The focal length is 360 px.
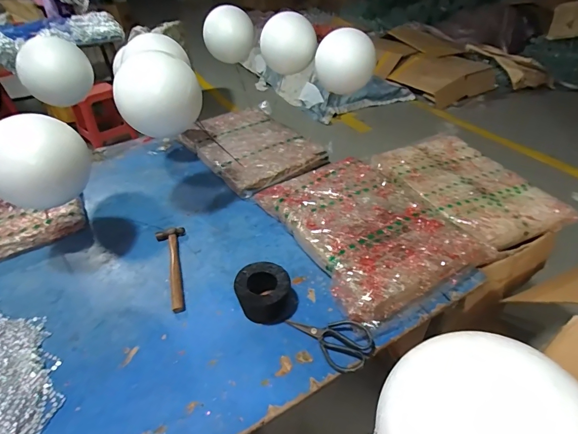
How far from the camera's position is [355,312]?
0.752 metres

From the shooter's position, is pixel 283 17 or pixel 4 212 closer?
pixel 4 212

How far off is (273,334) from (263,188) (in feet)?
1.730

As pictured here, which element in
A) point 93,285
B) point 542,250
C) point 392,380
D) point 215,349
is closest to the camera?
point 392,380

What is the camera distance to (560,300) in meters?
0.867

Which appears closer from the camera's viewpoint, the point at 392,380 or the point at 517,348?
the point at 517,348

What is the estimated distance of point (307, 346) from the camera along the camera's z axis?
73.7 cm

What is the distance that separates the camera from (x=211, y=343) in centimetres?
75.7

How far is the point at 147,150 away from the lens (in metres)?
1.444

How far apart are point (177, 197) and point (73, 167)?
383mm

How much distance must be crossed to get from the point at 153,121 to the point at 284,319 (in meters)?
0.561

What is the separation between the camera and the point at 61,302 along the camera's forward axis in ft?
2.826

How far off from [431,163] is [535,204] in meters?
0.338

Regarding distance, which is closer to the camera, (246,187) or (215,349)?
(215,349)

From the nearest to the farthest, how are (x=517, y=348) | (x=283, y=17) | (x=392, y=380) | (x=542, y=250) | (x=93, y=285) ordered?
(x=517, y=348) < (x=392, y=380) < (x=93, y=285) < (x=542, y=250) < (x=283, y=17)

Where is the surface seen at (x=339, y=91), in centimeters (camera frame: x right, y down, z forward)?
(17.8, -44.7, 128.6)

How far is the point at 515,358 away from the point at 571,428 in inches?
2.33

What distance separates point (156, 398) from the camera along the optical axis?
2.183 ft

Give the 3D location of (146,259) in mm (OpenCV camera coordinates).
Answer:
(-375, 113, 957)

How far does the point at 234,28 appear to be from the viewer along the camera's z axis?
57.78 inches

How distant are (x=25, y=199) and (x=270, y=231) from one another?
1.964 feet

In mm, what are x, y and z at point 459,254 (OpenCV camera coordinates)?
(396, 87, 839)

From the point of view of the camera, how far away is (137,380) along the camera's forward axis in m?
0.696
